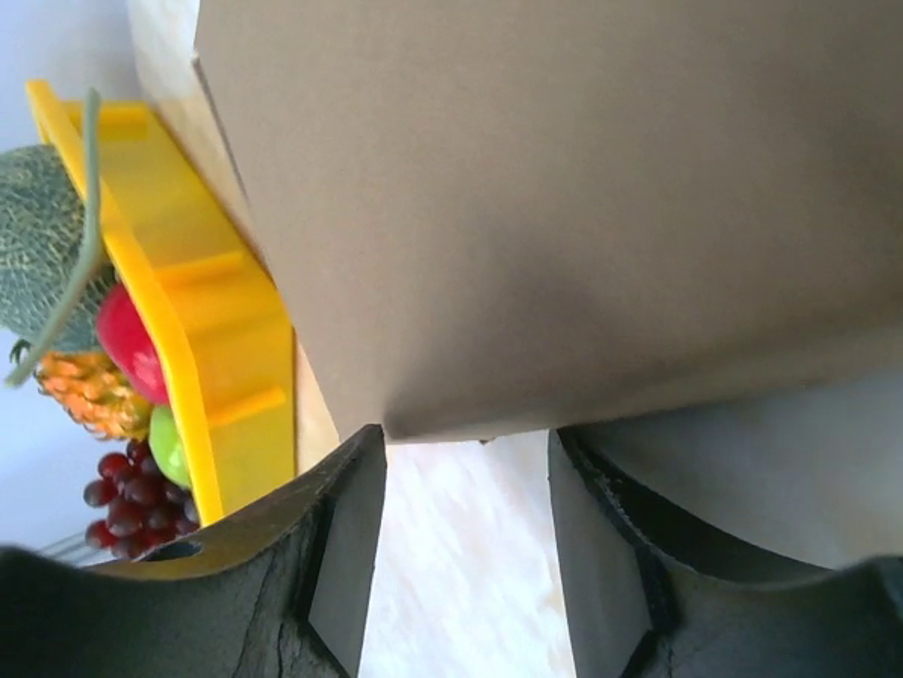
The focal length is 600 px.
Does the red fruit at pixel (123, 335) need moving right or left to be centred horizontally in the frame?
Answer:
right
What sideways direction in this view does the yellow tray at pixel (209, 306) need to be moved for it to be in line with the gripper?
Answer:
right
Judging by the image, which way, down or up, should the cardboard at pixel (563, 206) go to reach the red fruit at pixel (123, 335)?
Answer:
down
